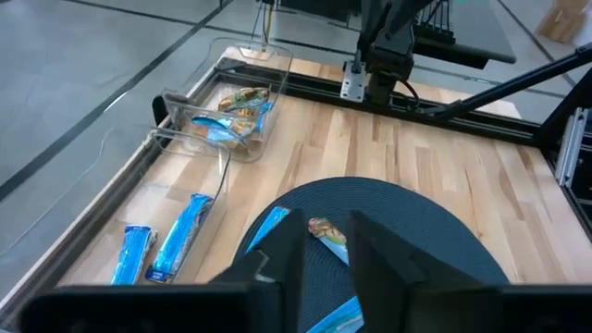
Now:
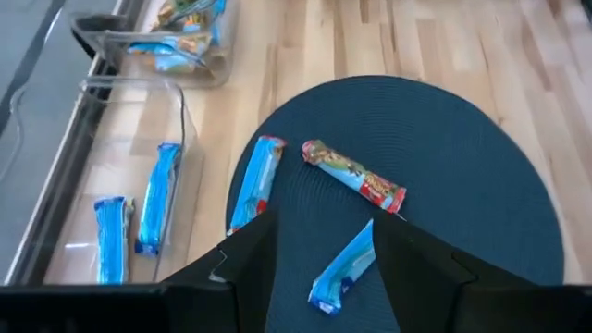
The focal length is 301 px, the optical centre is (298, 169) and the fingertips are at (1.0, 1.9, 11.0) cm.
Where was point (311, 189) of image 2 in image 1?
[310, 257]
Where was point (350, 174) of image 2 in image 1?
[345, 249]
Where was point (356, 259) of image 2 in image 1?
[341, 324]
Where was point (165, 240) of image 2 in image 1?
[177, 271]
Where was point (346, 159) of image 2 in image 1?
[344, 236]
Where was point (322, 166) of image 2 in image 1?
[323, 240]
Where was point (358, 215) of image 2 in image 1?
[346, 287]
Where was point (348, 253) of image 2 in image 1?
[334, 316]
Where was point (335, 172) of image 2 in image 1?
[333, 246]
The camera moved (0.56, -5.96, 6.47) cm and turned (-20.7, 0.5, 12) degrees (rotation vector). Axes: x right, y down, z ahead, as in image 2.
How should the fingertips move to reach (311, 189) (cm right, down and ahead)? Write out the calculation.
Match in image 1: (310, 257)
Lens distortion: small
Corrected for the turn = (310, 257) rotated by (20.7, -0.5, -12) degrees = (313, 143)
Shift in y = 143 − 189 = -46 px
Pixels from centre = 143 − 169 = -26 px
Depth = (focal length × move down − pixels from centre × move ahead) / shift = (301 × (-5.96) − (-26) × 6.47) / (-46) = (-1793.96 − (-168.22)) / (-46) = -1625.74 / (-46) = 35.3 cm
Right of the camera = (x − centre x) × depth / focal length = (311 − 298) × 35.3 / 301 = 1.5 cm
Down from the camera = (y − centre y) × depth / focal length = (189 − 169) × 35.3 / 301 = 2.3 cm
Offset = (right, down, depth) − fingertips = (1.5, 2.3, 35.3) − (1.0, 1.9, 11.0) = (0.5, 0.4, 24.3) cm
If I closed now, would that point be between the fingertips? no
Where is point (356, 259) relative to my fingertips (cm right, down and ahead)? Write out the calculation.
Match in image 1: (341, 324)
Lens distortion: small
Corrected for the turn = (341, 324) rotated by (20.7, -0.5, -12) degrees = (352, 194)
Shift in y = 194 − 259 = -65 px
Pixels from centre = 194 − 169 = 25 px
Depth = (focal length × move down − pixels from centre × move ahead) / shift = (301 × (-5.96) − 25 × 6.47) / (-65) = (-1793.96 − 161.75) / (-65) = -1955.71 / (-65) = 30.1 cm
Right of the camera = (x − centre x) × depth / focal length = (356 − 298) × 30.1 / 301 = 5.8 cm
Down from the camera = (y − centre y) × depth / focal length = (259 − 169) × 30.1 / 301 = 9.0 cm
Offset = (right, down, depth) − fingertips = (5.8, 9.0, 30.1) − (1.0, 1.9, 11.0) = (4.8, 7.1, 19.1) cm
If I closed now, would that point be between the fingertips? no
